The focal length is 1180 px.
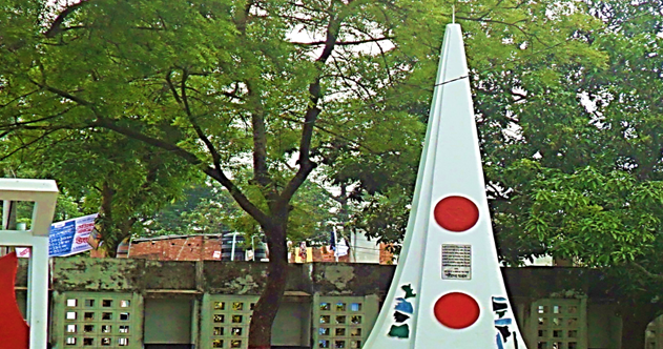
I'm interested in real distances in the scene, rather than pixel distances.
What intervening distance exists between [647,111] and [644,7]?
256 centimetres

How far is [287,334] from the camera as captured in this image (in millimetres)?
21585

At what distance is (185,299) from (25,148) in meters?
4.05

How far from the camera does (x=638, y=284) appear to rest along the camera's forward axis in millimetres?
18577

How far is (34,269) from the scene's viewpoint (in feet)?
38.2

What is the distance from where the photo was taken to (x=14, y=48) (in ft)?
47.2

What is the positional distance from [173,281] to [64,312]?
1.92 meters

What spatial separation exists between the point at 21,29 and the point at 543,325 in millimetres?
11215

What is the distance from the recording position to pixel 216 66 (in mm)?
15303

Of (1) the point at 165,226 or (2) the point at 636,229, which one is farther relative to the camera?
(1) the point at 165,226

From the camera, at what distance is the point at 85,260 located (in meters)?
20.2

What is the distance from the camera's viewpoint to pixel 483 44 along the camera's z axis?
16369 mm

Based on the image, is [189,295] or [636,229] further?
[189,295]

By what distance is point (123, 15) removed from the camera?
14214 mm

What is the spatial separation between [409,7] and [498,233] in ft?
16.6

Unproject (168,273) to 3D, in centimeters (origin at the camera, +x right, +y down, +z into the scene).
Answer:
(-285, 174, 2088)

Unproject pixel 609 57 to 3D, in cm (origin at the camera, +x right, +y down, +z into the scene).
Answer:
(434, -183, 1831)

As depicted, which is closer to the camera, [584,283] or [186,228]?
[584,283]

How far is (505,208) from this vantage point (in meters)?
19.2

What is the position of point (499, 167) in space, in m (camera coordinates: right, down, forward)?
(2.73, -0.11, 19.14)

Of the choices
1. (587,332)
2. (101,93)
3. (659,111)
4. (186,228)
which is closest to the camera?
(101,93)

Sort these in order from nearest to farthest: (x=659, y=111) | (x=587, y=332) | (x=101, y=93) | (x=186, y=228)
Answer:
(x=101, y=93) → (x=659, y=111) → (x=587, y=332) → (x=186, y=228)

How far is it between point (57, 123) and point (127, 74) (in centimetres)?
263
